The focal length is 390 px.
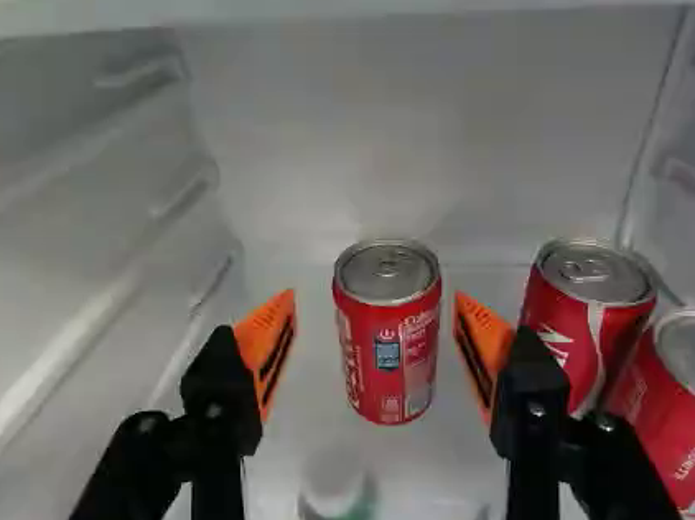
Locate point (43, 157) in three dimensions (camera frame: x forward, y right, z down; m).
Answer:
(0.195, -0.145, -0.049)

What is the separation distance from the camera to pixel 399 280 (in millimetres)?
196

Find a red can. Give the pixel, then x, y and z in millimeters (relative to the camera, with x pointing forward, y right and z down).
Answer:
(386, 351), at (199, 20, 46)

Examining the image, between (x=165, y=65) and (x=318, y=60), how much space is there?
0.363 feet

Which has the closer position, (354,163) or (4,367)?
(4,367)

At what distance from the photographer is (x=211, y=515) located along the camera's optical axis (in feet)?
0.323

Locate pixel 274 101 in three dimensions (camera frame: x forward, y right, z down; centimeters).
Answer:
(31.9, -5.8, -12.9)

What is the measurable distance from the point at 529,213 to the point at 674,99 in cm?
13.5

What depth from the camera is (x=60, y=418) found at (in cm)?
20.8

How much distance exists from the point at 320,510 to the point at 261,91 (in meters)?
0.302

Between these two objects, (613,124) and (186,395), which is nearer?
(186,395)

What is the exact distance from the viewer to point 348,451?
0.870 ft

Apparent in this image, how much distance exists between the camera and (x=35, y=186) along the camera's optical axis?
0.192 m

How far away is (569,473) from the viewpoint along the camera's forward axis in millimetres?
111

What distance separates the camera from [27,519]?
0.192 m

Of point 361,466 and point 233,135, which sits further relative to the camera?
point 233,135

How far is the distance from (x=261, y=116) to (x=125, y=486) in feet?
0.931

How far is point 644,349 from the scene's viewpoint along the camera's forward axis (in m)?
0.155
